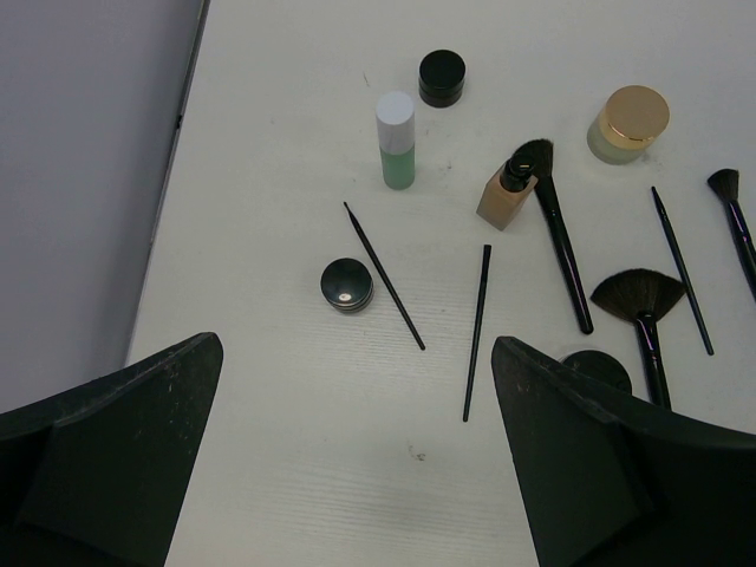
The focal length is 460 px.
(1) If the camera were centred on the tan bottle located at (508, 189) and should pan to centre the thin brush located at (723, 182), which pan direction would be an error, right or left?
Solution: Left
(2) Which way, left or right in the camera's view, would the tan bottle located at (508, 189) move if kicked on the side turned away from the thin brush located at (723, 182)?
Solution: Right
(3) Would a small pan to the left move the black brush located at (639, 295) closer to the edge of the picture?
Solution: Yes
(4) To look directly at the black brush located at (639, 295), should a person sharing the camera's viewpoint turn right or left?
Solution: Right
